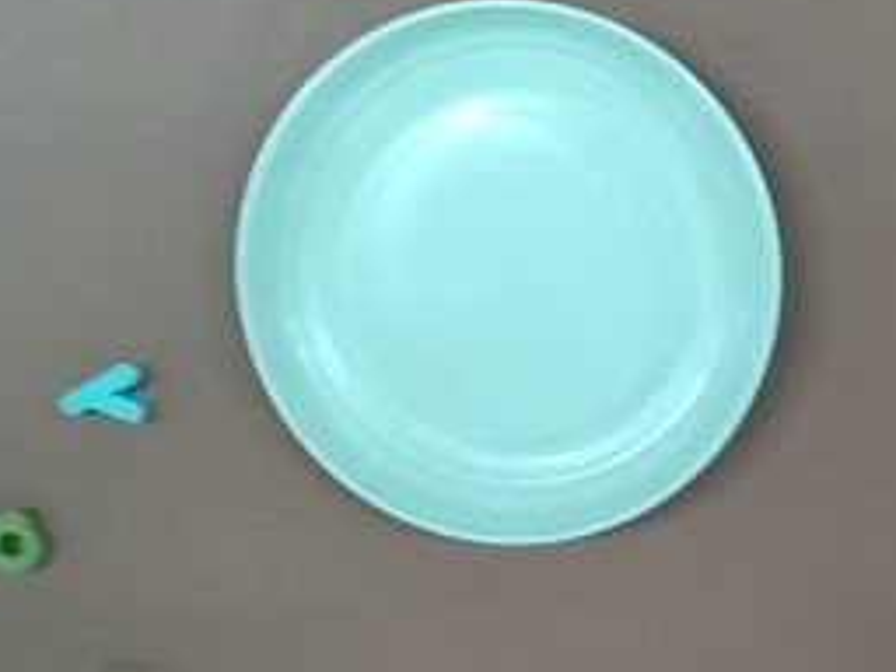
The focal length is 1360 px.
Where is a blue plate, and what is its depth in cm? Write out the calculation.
Location: (512, 239)
Opposite edges: (507, 1), (507, 544)
Apparent span = 544 − 1 = 543 px
Real span ≈ 19.7 cm
Distance from the camera = focal length × real span / apparent span = 1360 × 19.7 / 543 = 49.3 cm
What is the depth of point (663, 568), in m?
0.533
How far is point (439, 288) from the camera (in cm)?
51.2
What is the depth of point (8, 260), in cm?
52.9
